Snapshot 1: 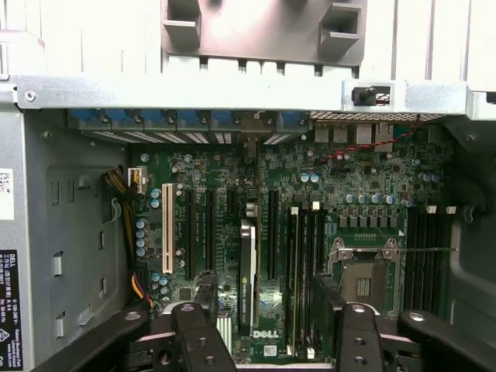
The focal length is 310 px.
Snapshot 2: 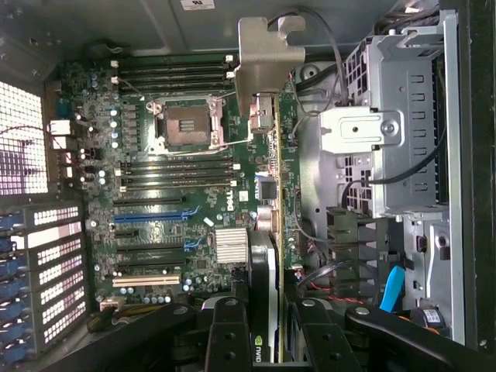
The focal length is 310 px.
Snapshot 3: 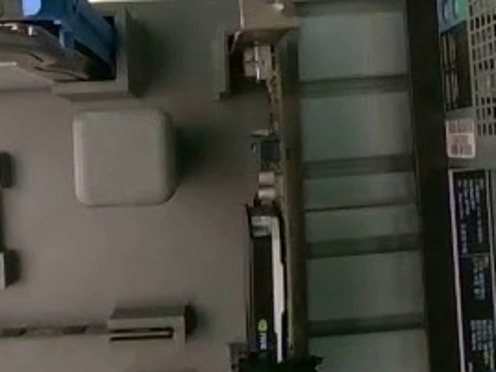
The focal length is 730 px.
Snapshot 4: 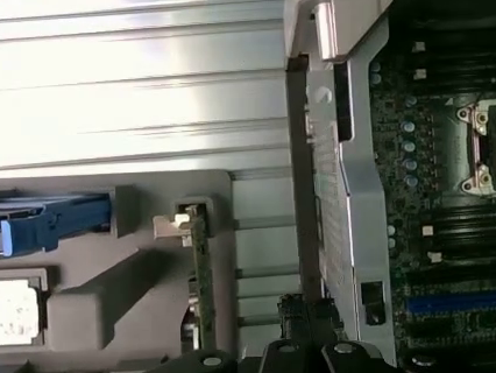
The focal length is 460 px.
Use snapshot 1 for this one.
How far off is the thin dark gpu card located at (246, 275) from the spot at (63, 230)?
Around 5.0 inches.
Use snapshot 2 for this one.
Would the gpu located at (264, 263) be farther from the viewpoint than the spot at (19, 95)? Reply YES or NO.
NO.
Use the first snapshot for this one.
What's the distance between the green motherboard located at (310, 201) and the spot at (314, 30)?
Approximately 7.0 inches.
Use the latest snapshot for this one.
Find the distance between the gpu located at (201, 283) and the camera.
Depth: 11.7 inches.
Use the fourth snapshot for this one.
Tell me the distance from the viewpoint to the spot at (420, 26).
I'd estimate 12.8 inches.
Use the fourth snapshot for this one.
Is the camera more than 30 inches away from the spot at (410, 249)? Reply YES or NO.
NO.
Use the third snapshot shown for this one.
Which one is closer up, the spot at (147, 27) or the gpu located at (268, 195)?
The gpu located at (268, 195) is closer to the camera.
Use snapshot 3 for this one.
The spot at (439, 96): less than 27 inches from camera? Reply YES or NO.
YES.
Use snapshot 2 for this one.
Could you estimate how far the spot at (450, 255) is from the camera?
Approximately 10.4 inches.
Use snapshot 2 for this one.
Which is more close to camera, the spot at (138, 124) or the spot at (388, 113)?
That's the spot at (388, 113).
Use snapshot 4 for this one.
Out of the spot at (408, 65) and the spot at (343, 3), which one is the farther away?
The spot at (408, 65) is farther.
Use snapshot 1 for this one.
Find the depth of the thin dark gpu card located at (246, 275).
The thin dark gpu card located at (246, 275) sits about 9.0 inches away.
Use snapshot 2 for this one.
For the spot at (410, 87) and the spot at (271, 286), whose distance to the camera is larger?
That would be the spot at (410, 87).
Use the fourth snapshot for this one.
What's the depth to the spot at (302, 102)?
About 13.7 inches from the camera.
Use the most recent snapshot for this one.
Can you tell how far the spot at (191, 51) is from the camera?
Maybe 14.5 inches.
